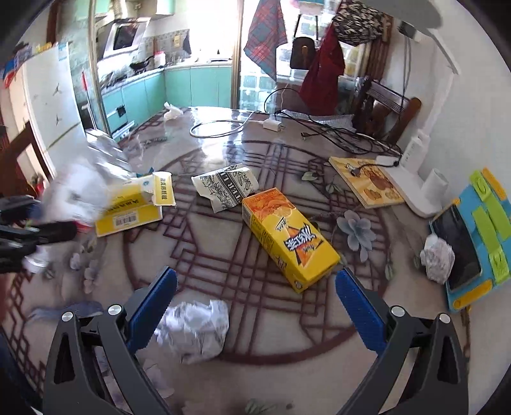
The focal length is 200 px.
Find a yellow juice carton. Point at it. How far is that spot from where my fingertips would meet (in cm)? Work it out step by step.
Where the fingertips would meet: at (257, 269), depth ≈ 12.9 cm
Yellow juice carton: at (287, 236), depth ≈ 21.8 cm
Forward = object depth - fingertip depth = 21.8 - 12.9 = 8.9 cm
Right of the fingertips ≈ 3.5 cm
Down from the fingertips ≈ -1.2 cm
Straight-line distance = √(forward² + right² + down²) = √(8.9² + 3.5² + (-1.2)²) = 9.6 cm
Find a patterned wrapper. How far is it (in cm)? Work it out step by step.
Pixel: (227, 186)
Edges: (201, 196), (255, 178)
Size in the image = √((255 - 201)² + (196 - 178)²) = 57 px
Actual size ≈ 8.1 cm
Depth = focal length · actual size / size in the image = 200 · 8.1 / 57 = 28.4 cm
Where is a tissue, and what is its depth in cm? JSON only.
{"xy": [172, 111], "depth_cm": 51.0}
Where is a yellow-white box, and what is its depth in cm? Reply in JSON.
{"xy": [134, 207], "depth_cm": 24.8}
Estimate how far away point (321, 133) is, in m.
0.507
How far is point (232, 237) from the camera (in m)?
0.258
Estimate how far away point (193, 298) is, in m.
0.198
